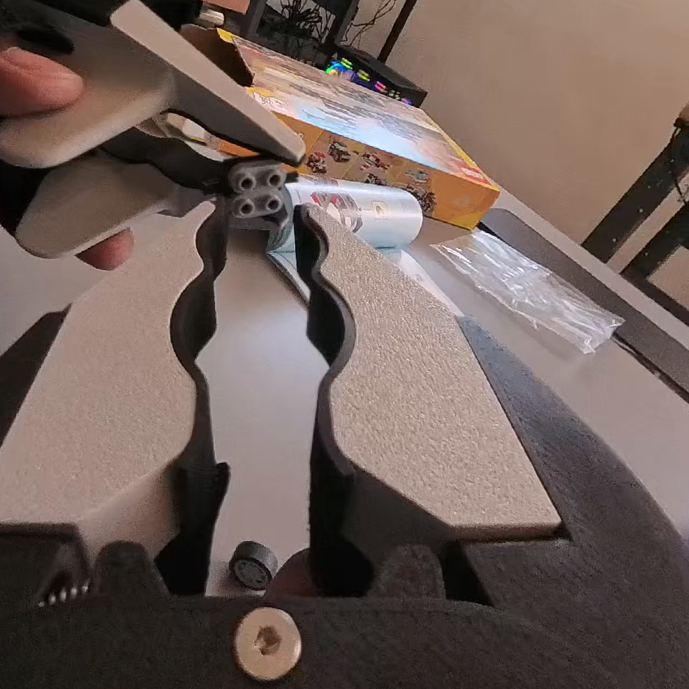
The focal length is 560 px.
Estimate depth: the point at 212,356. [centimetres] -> Approximately 25.5cm.
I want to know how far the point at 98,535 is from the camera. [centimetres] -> I'd say 6.4cm.
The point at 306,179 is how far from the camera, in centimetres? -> Estimated at 34.4cm.
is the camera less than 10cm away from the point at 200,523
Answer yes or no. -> no
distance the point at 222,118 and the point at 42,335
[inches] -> Roughly 3.3in.
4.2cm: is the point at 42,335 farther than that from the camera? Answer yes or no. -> yes
